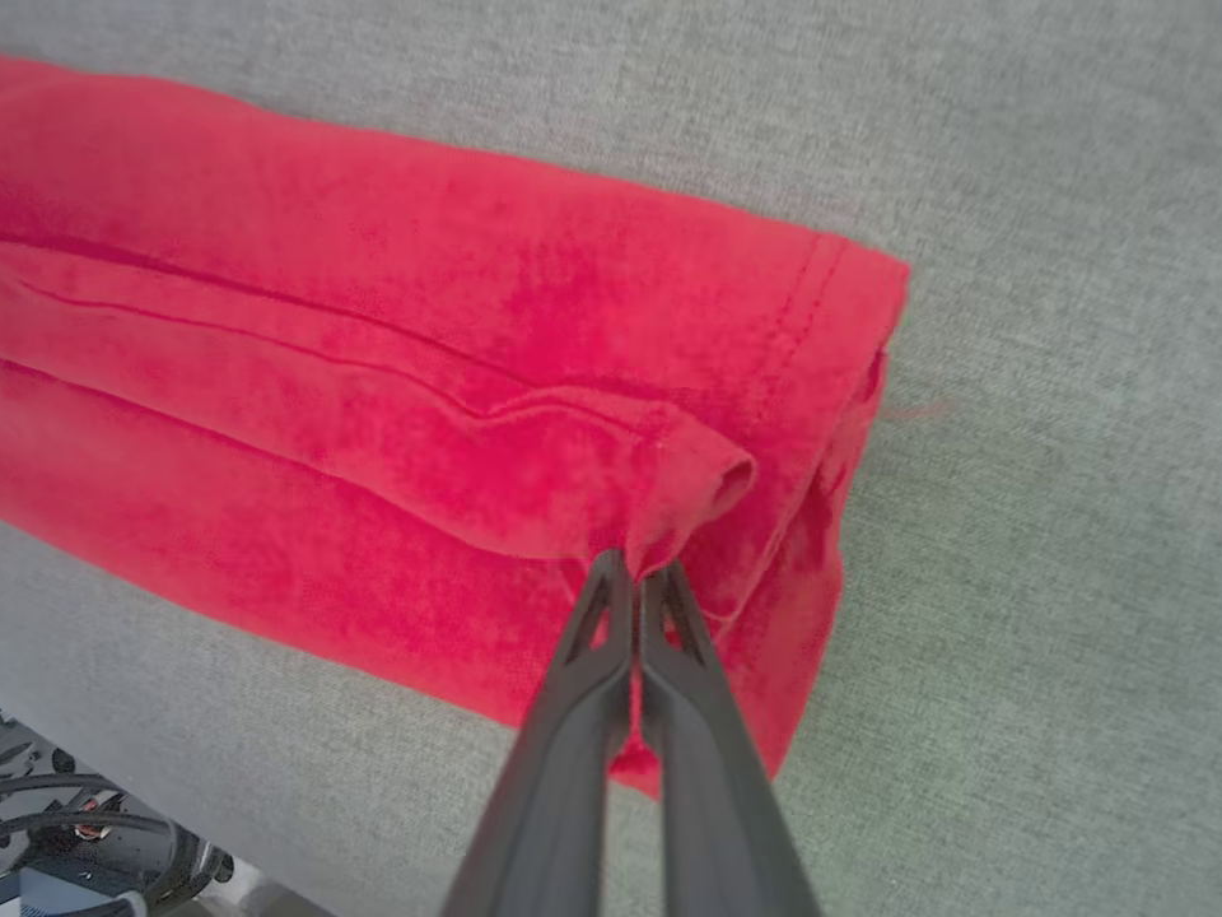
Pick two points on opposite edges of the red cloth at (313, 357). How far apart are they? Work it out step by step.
Physical span ≈ 12.2 cm
Opposite edges: (255, 632), (363, 130)
Span in pixels = √((363 - 255)² + (632 - 130)²) = 513 px
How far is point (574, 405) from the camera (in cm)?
11.8
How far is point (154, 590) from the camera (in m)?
0.161
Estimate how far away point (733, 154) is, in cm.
13.0
